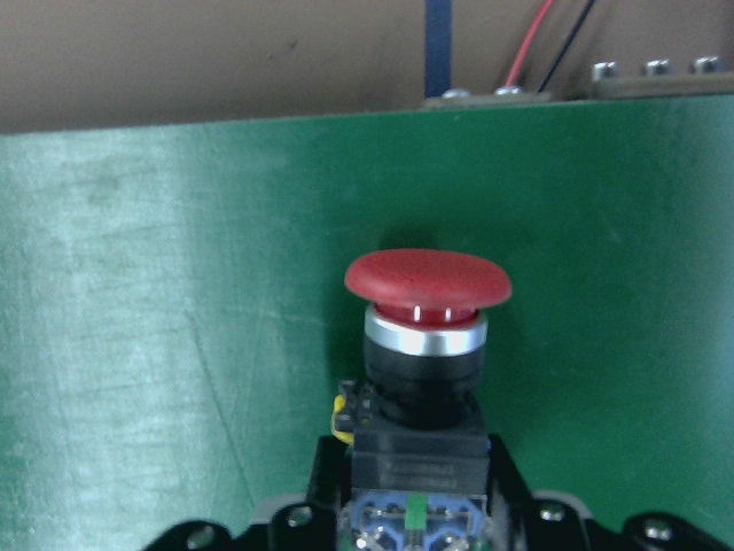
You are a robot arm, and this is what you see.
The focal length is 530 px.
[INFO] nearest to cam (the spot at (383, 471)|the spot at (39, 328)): The spot at (383, 471)
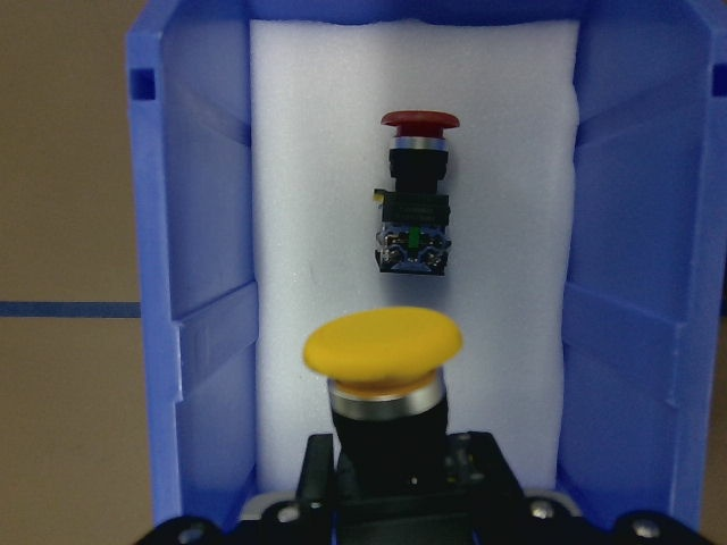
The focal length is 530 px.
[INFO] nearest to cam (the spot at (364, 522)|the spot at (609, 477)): The spot at (364, 522)
